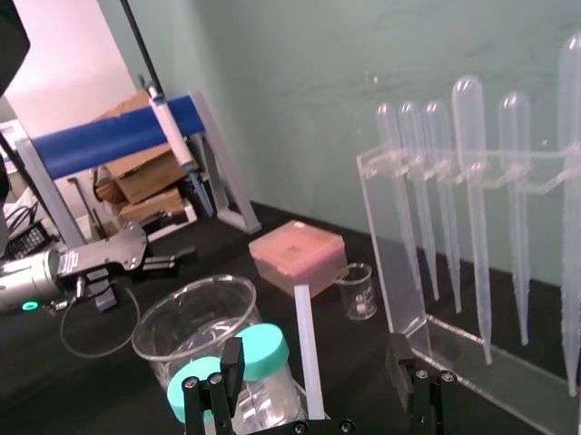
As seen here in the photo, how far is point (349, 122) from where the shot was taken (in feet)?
2.855

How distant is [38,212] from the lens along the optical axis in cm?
127.0

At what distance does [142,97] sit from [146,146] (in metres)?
1.327

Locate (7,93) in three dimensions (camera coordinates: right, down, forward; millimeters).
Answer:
(-1661, -753, 2055)

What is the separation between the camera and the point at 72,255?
40.7cm

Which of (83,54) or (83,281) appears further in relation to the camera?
(83,54)

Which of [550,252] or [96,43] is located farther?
[96,43]

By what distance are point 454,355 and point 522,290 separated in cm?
11.7

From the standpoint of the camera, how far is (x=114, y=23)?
2.114m

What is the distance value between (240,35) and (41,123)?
1.773 metres

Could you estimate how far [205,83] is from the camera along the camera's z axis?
1.441 metres

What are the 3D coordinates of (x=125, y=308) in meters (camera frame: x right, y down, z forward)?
(-0.256, 0.130, 0.540)

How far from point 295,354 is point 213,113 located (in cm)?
133.3

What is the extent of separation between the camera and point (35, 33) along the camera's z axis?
80.29 inches

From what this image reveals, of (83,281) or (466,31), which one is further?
(466,31)

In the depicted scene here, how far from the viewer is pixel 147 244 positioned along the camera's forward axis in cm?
41.8

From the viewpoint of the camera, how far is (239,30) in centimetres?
107.3
